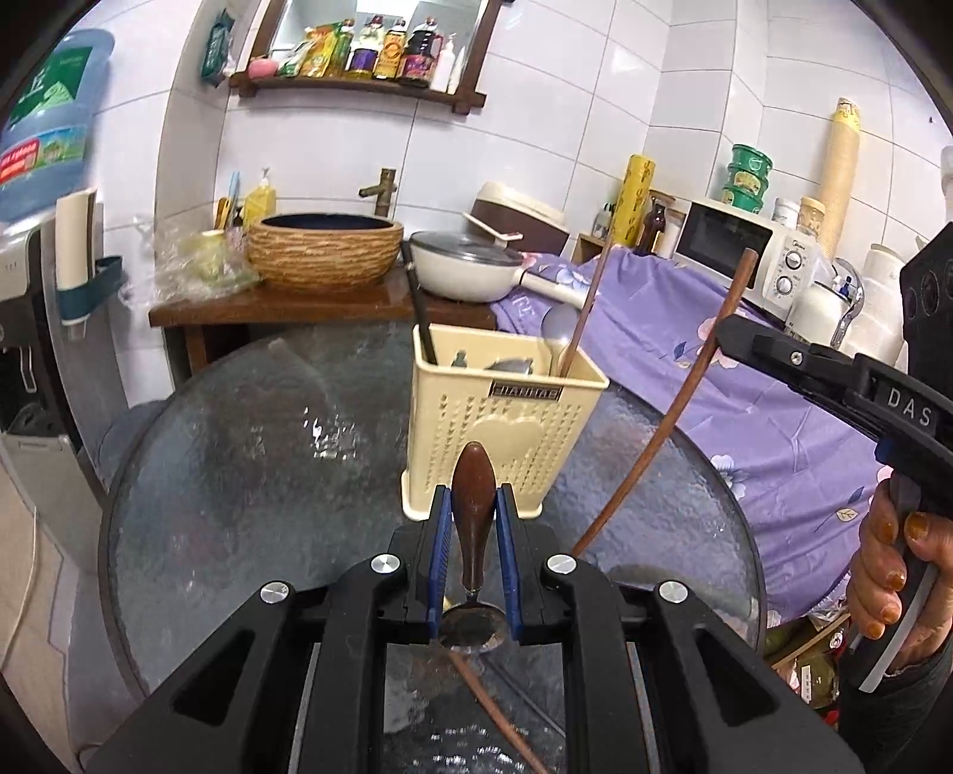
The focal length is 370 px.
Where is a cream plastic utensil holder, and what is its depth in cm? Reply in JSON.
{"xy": [501, 441], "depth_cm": 27.2}
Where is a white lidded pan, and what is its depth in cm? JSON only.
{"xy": [471, 265], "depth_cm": 74.8}
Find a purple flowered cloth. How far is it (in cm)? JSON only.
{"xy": [745, 405], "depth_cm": 64.1}
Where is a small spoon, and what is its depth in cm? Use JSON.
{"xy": [474, 506], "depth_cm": 11.6}
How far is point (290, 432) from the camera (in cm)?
36.8
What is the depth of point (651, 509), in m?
0.381
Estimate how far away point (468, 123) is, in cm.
91.0
